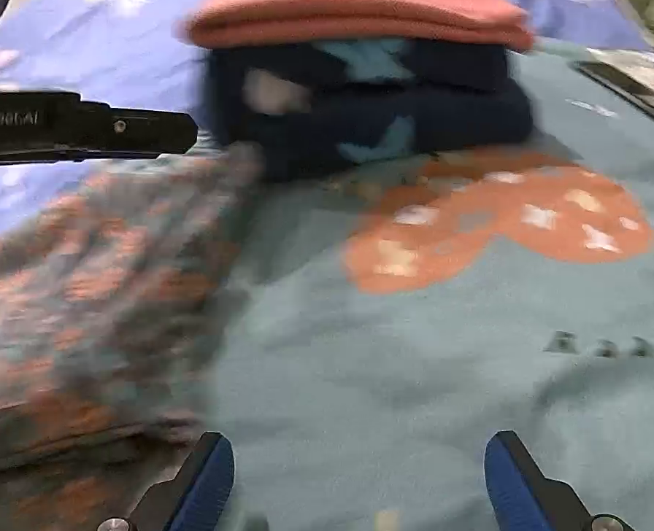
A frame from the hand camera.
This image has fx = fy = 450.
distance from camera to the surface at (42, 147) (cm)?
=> ~13.2 centimeters
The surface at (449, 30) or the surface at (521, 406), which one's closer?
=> The surface at (521, 406)
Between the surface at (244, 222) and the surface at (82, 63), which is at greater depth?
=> The surface at (82, 63)
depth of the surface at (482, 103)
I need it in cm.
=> ~24.0 centimeters
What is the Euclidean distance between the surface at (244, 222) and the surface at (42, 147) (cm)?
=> ~12.5 centimeters
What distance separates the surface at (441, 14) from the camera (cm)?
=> ~21.0 centimeters
